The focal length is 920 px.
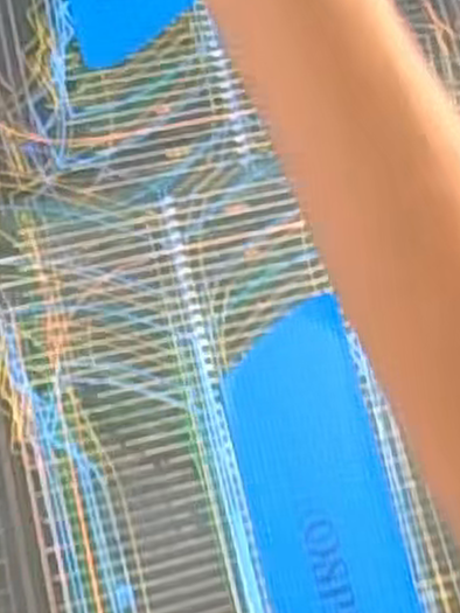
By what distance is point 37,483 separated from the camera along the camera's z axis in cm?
67.4

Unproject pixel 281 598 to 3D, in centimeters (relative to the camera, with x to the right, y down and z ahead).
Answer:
(3.8, 21.0, 66.6)

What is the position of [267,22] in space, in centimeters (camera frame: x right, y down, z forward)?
(1.1, -8.5, 27.2)

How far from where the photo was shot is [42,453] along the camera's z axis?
680 millimetres

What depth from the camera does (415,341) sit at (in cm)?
27.6

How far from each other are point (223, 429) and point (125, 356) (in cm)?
9.2

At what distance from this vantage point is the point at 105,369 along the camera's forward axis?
69.9 cm

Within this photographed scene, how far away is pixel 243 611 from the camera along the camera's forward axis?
0.662 m

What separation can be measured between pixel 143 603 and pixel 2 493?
127 millimetres

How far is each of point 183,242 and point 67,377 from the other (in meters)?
0.139

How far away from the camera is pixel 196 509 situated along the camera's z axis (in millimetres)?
678

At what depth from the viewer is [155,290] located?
0.719 m

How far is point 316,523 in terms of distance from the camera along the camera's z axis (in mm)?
680

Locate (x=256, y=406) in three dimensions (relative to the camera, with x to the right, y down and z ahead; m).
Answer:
(0.020, 0.076, 0.698)

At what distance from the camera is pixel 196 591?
66.5 cm
